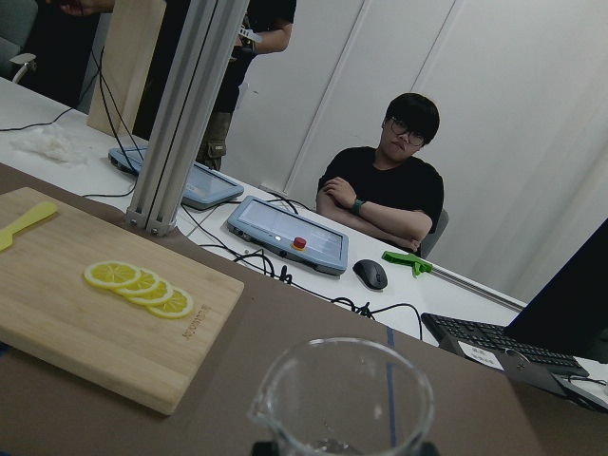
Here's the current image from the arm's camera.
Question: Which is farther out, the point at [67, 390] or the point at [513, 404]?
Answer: The point at [513, 404].

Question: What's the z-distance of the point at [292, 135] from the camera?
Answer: About 2.490 m.

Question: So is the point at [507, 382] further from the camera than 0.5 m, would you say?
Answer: Yes.

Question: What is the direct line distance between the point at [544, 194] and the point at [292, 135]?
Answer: About 1.371 m.

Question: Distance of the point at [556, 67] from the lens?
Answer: About 2.252 m.

